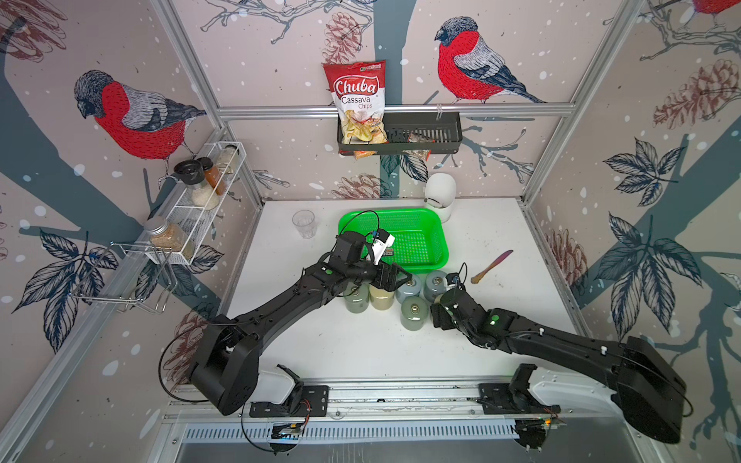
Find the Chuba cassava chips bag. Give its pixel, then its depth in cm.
(362, 119), 87.3 cm
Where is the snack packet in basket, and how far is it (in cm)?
(413, 138), 92.5 cm
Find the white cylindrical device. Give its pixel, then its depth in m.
(441, 188), 1.091 m
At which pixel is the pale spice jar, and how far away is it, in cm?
(226, 161), 85.1 cm
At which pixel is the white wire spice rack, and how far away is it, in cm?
(225, 159), 85.4 cm
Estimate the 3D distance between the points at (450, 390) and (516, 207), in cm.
79.5
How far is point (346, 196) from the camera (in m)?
1.26
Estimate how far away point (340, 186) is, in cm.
122.9
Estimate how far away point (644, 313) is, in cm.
72.8
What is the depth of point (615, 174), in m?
0.80
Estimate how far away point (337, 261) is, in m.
0.65
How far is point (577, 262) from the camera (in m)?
0.97
